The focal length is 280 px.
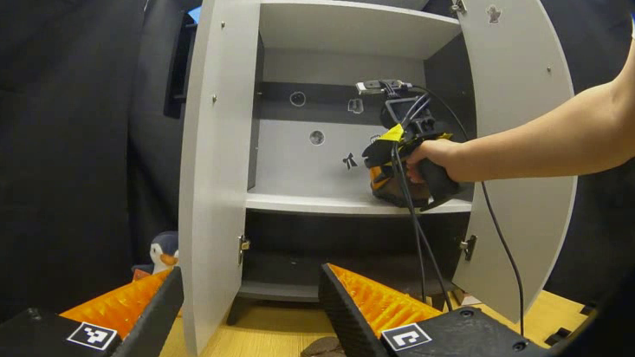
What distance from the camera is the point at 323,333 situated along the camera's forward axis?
0.49 metres

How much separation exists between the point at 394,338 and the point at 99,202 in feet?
2.99

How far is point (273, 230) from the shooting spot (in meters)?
0.71

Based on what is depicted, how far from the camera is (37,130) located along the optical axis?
0.42 metres

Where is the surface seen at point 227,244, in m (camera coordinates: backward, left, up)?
(-0.356, 0.119, -0.106)

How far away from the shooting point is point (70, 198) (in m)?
0.56

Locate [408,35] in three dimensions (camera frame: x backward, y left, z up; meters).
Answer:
(-0.596, -0.253, 0.395)

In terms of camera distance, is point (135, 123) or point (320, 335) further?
point (135, 123)

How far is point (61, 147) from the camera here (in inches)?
20.21

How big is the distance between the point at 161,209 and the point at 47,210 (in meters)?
0.39

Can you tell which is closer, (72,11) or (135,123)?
(72,11)

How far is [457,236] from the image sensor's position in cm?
53.5

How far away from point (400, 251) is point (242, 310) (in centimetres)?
43.9

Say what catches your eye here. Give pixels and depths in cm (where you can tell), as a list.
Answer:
- cable (430, 259)
- penguin toy (160, 252): 46.1 cm

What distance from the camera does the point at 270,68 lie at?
69.1 cm

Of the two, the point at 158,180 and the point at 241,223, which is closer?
the point at 241,223

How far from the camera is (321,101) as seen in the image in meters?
0.71

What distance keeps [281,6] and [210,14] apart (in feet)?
1.20
